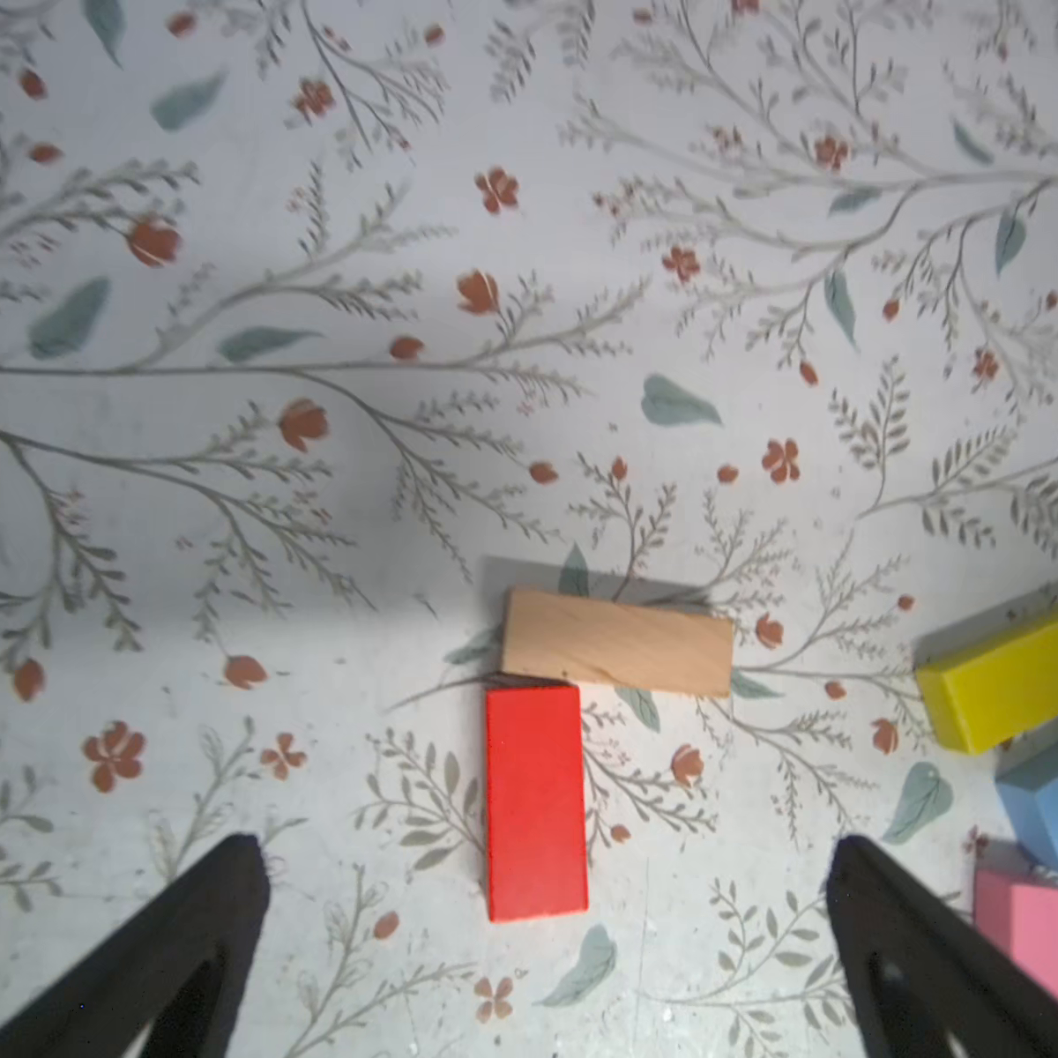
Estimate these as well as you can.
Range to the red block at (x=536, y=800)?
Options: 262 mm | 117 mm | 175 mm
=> 175 mm
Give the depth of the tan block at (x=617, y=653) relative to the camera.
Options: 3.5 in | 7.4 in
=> 7.4 in
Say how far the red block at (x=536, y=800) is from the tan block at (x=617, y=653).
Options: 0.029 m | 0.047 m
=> 0.047 m
